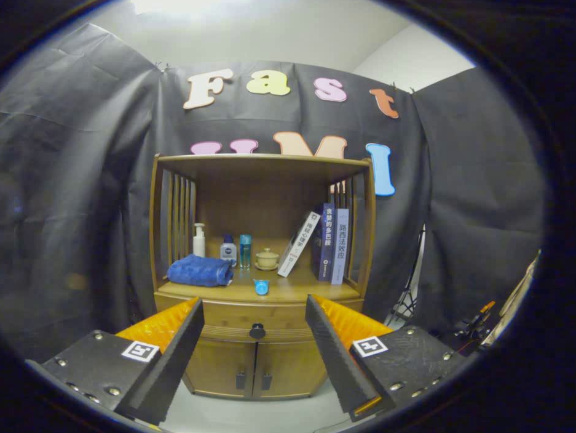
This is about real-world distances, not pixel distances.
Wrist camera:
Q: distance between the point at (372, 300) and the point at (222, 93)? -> It comes to 155.6 centimeters.
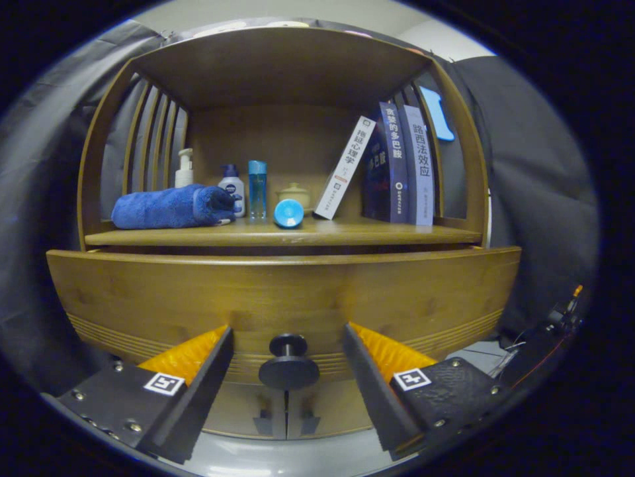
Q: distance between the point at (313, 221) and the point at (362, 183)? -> It comes to 24.0 centimeters.
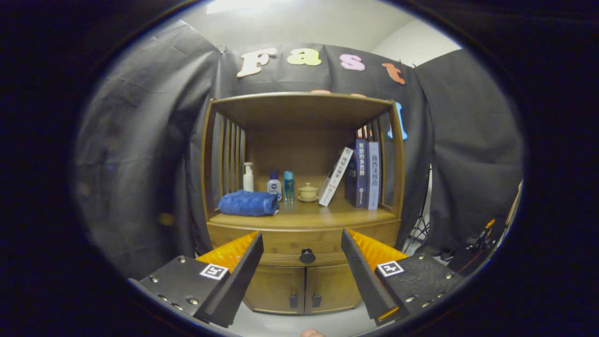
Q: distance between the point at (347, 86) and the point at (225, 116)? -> It comes to 76.0 centimeters.
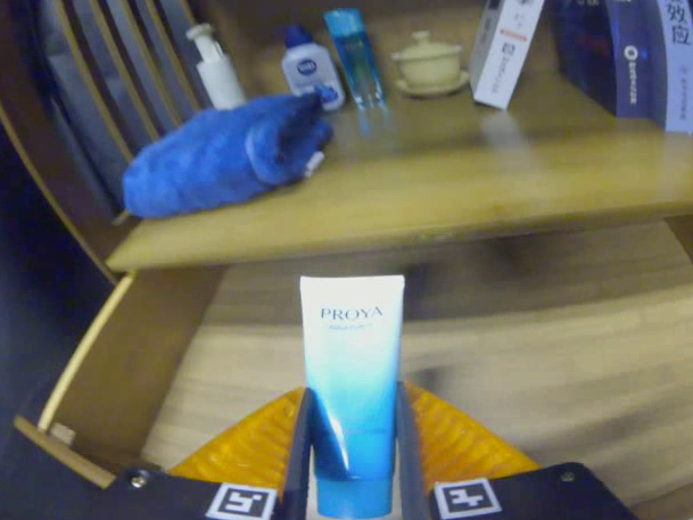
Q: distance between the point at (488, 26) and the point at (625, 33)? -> It comes to 15.5 centimeters.
